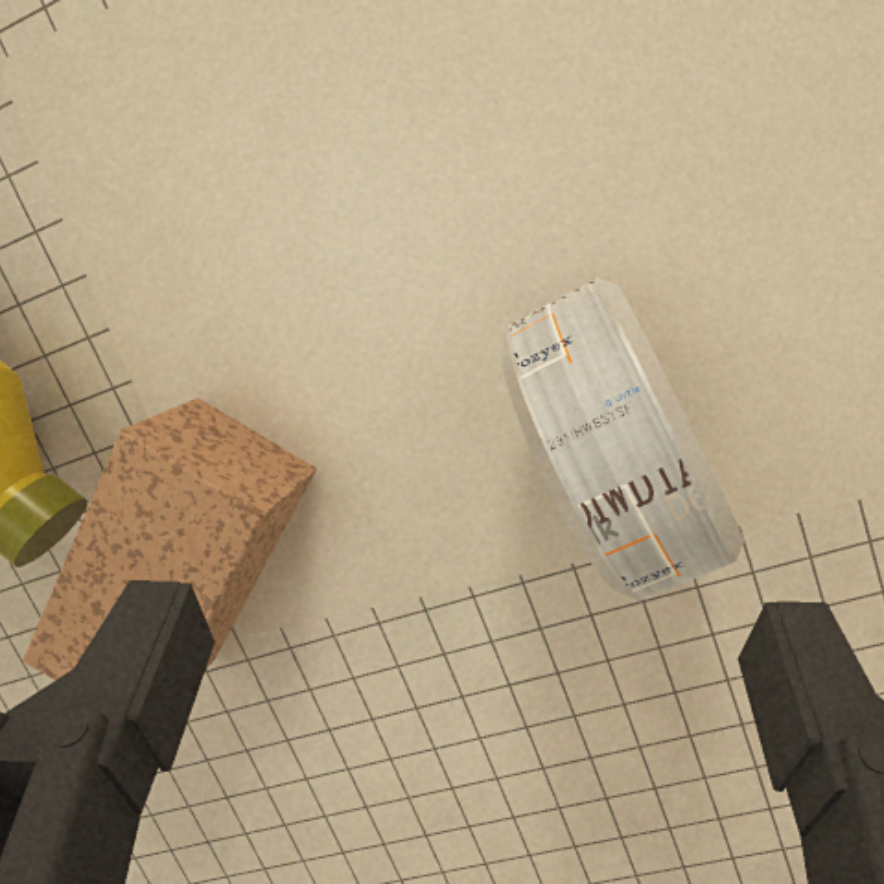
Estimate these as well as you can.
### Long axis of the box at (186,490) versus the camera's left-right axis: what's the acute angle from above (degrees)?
~61 degrees

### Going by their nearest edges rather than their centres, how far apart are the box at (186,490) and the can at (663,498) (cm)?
~9 centimetres

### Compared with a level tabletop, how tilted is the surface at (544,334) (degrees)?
~63 degrees

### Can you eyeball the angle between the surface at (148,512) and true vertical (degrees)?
~90 degrees

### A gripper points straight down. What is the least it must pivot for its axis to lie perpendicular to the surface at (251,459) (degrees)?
~90 degrees

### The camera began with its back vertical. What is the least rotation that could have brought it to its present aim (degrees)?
~71 degrees

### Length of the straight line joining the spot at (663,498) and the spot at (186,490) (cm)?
~14 centimetres

